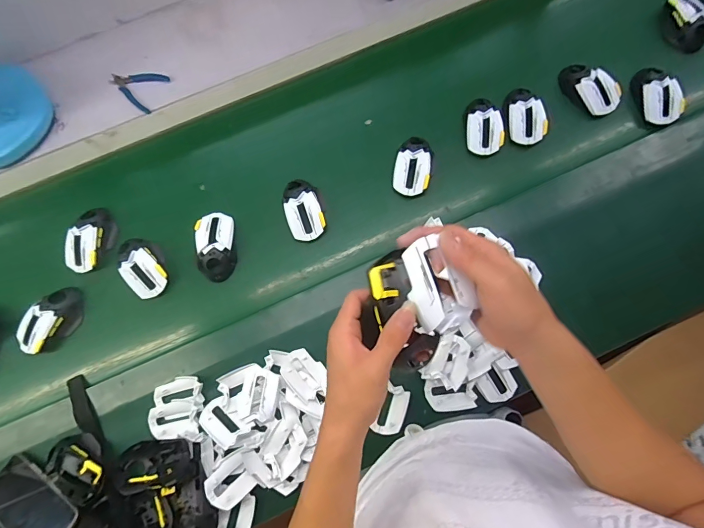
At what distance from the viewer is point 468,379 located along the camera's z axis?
0.612m

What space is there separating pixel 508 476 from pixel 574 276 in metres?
0.531

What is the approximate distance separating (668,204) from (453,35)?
518 mm

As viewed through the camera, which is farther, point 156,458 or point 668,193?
point 668,193

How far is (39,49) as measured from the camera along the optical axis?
2.405 ft

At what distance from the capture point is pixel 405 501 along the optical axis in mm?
401

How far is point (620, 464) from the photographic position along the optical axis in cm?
33.8

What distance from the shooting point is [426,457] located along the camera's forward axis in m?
0.446

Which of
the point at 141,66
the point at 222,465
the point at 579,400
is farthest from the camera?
the point at 141,66

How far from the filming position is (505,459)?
16.54 inches

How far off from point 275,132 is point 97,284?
0.423 m

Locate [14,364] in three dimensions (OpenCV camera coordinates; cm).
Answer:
(-56.5, 16.8, 64.4)

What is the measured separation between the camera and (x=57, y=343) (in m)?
0.649

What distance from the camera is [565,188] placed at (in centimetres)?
73.1

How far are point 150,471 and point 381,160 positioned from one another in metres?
0.643

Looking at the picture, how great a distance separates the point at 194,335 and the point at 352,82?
56.0cm

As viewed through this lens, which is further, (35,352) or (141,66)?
(141,66)

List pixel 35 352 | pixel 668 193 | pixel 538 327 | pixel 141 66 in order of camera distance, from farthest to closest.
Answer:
pixel 141 66, pixel 668 193, pixel 35 352, pixel 538 327

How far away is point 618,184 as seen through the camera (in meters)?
0.720

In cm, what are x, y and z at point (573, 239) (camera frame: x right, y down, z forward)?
(42.5, -4.6, 75.8)

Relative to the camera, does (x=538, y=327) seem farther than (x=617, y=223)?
No

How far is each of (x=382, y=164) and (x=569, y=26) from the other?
0.579m

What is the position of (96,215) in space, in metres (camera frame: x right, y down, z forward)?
(-0.450, -0.085, 0.683)
